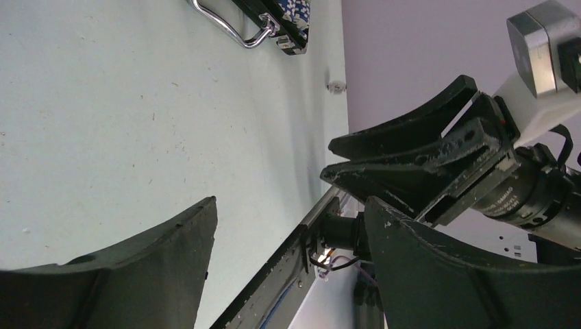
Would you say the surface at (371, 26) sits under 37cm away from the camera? No
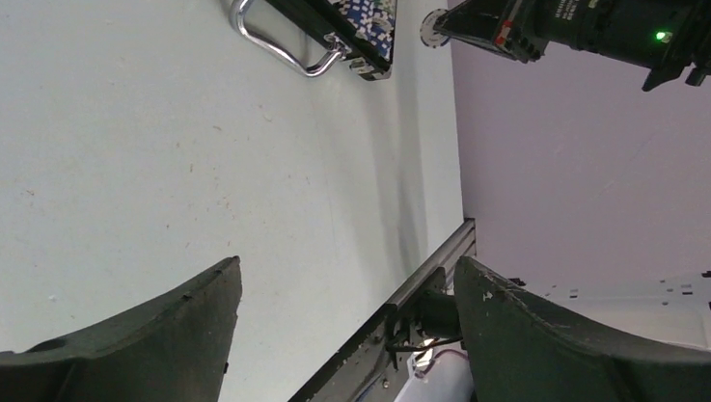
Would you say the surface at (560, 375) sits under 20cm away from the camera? Yes
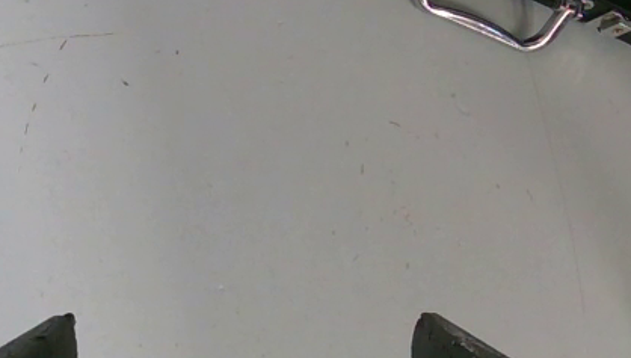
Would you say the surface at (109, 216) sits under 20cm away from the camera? No
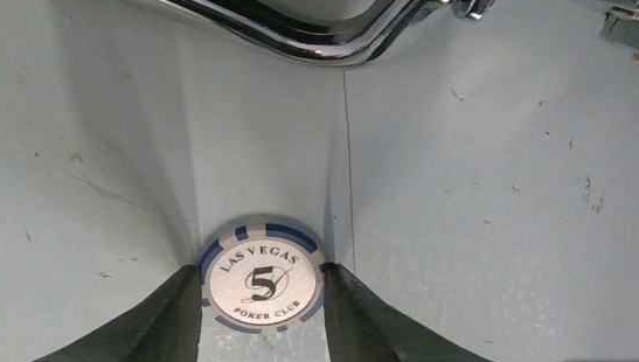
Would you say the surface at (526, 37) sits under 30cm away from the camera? Yes
